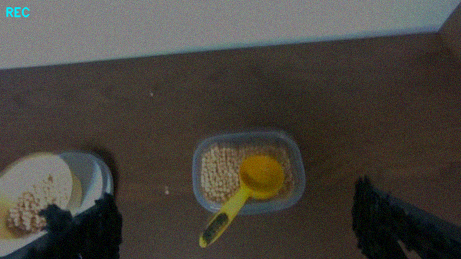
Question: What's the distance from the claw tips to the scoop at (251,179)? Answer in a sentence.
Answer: I estimate 25.3 cm.

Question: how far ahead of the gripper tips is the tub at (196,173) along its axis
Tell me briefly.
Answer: Approximately 21.2 cm.

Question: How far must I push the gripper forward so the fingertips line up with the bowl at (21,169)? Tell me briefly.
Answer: 21.6 cm forward.

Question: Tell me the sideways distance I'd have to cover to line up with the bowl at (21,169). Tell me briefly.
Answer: 31.2 cm to the left, more or less.

